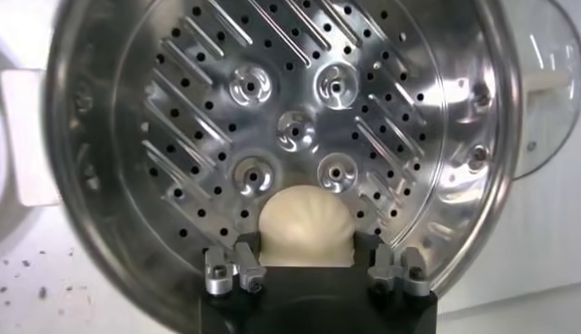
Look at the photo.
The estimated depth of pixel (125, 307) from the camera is 371 millimeters.
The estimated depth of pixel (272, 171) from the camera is 241 millimeters.
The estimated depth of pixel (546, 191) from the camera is 476 millimeters.
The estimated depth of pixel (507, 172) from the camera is 209 millimeters.
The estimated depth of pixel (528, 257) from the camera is 484 millimeters.
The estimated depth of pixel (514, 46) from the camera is 198 millimeters.
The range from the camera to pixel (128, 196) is 202 millimeters.
